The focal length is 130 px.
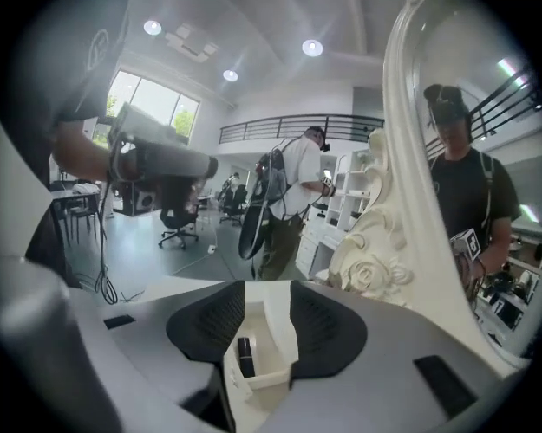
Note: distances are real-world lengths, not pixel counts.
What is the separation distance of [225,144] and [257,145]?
53.10 inches

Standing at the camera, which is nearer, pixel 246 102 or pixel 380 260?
pixel 380 260

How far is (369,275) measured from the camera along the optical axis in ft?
0.518

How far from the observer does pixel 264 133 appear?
346.1 centimetres

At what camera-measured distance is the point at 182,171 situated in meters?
0.115

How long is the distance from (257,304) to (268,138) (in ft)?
13.065

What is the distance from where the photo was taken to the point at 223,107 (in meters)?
3.731

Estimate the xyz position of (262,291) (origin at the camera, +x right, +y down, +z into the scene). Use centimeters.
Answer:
(-2.4, 20.4, 32.9)

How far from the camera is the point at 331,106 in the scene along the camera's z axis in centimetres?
268.4

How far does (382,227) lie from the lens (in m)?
0.163

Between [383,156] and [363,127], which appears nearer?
[383,156]

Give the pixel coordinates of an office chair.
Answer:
(176, 226)

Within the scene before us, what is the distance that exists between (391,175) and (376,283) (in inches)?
6.46

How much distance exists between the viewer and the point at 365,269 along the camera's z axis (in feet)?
0.546

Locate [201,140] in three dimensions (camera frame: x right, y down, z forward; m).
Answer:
(-2.327, -2.535, 3.744)

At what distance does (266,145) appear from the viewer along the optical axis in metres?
3.448

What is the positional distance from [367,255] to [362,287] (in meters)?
0.053

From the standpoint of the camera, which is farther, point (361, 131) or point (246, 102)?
point (246, 102)
